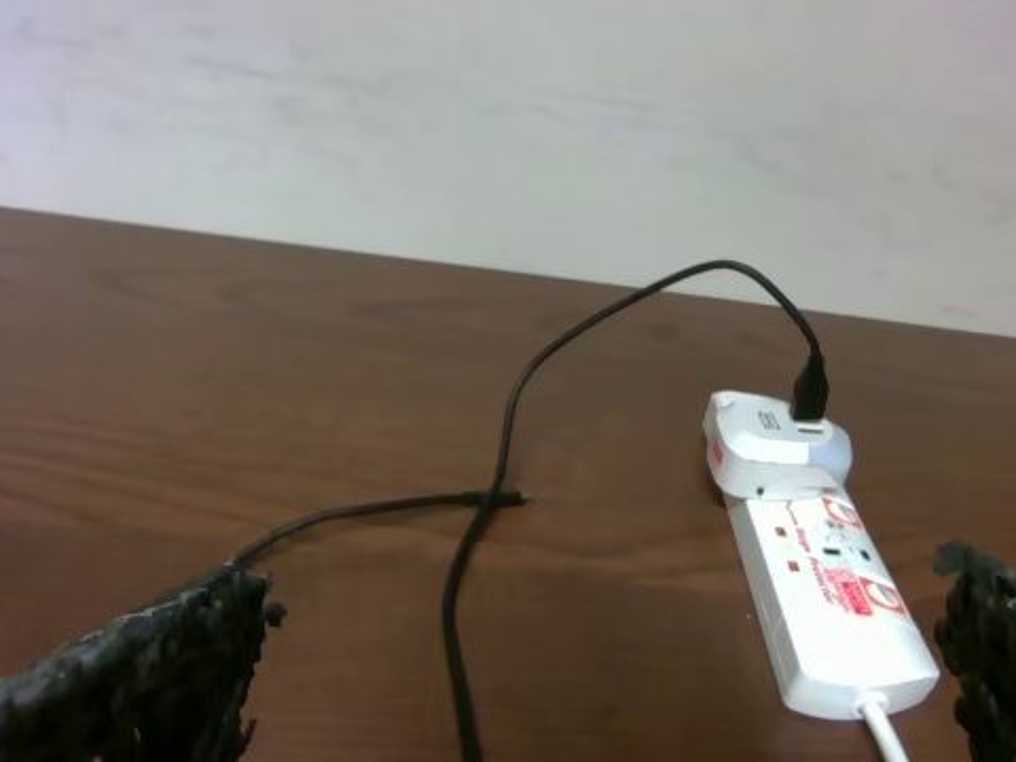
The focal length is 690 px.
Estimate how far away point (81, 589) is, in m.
0.276
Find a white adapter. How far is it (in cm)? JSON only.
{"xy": [758, 441], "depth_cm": 32.8}
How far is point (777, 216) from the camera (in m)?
0.570
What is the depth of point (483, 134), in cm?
54.1
